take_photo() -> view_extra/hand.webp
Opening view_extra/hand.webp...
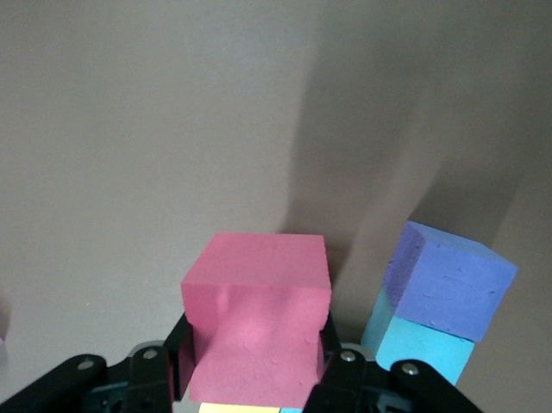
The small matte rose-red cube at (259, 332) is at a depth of 13.8 cm.
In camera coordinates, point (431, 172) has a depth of 26.2 cm.
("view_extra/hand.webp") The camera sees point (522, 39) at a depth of 23.5 cm.
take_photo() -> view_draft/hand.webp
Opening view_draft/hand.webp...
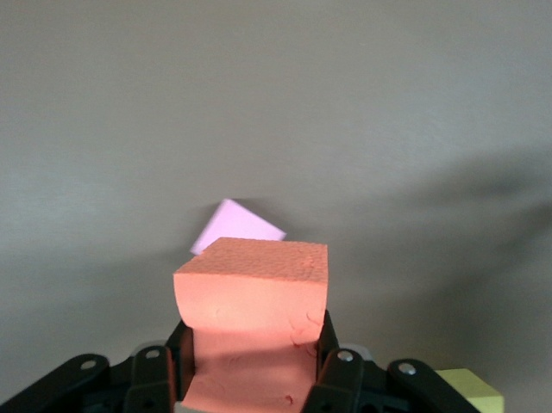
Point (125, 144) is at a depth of 35.2 cm.
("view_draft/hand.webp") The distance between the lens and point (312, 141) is 37.3 cm.
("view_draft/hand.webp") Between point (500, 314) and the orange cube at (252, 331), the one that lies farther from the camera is point (500, 314).
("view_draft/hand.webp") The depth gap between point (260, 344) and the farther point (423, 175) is 25.3 cm.
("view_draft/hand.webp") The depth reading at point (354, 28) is 37.3 cm.
